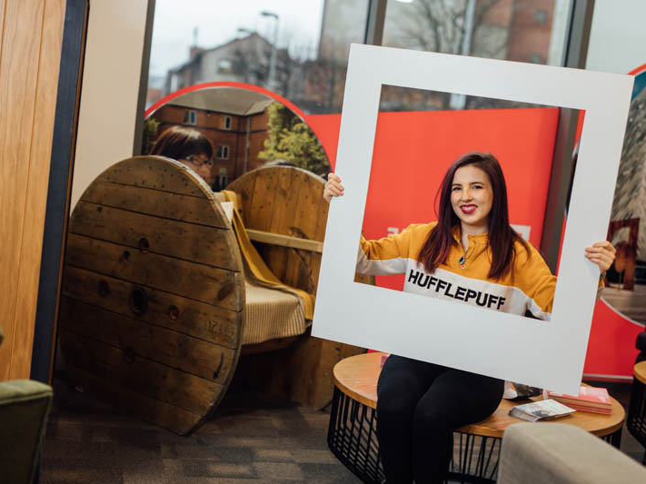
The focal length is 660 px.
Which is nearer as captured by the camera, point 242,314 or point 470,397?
point 470,397

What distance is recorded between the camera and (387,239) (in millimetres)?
2031

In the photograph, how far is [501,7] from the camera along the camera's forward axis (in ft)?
13.0

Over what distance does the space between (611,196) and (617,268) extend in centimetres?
264

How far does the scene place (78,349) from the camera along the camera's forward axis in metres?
3.04

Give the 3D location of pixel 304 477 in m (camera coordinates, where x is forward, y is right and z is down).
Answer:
(2.41, -0.07, 0.86)

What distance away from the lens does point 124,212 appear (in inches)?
112

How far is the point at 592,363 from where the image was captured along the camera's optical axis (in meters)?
4.09

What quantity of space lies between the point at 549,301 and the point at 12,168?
57.8 inches

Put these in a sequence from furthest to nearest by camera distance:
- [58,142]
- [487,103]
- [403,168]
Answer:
[487,103] > [403,168] > [58,142]

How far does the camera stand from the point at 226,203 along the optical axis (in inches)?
122

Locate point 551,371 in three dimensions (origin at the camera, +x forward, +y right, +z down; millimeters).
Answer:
(1749, 608, 346)

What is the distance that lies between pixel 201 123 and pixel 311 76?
2.23ft

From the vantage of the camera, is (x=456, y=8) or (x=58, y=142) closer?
(x=58, y=142)

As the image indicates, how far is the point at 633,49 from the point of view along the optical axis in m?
3.98

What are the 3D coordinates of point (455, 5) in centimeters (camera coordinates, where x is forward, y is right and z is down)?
(393, 79, -141)

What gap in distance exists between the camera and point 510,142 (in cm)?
230

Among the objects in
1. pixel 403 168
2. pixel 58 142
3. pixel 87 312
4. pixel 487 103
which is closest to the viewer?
pixel 58 142

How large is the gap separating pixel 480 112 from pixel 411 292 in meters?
2.07

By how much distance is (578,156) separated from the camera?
5.77 feet

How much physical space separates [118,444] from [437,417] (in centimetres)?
134

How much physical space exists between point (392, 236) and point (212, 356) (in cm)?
96

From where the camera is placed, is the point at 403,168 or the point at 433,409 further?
the point at 403,168
